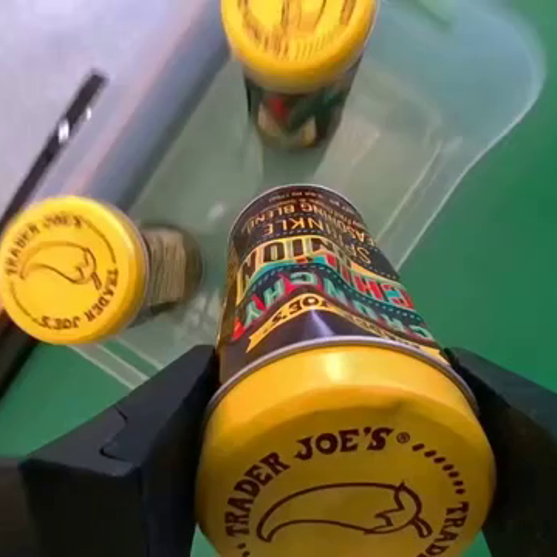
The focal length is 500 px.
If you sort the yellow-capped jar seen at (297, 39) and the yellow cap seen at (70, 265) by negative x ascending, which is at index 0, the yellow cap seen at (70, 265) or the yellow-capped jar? the yellow-capped jar
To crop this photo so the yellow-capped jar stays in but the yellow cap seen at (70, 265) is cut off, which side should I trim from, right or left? left
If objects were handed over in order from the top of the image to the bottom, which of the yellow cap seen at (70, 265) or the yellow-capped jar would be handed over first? the yellow-capped jar
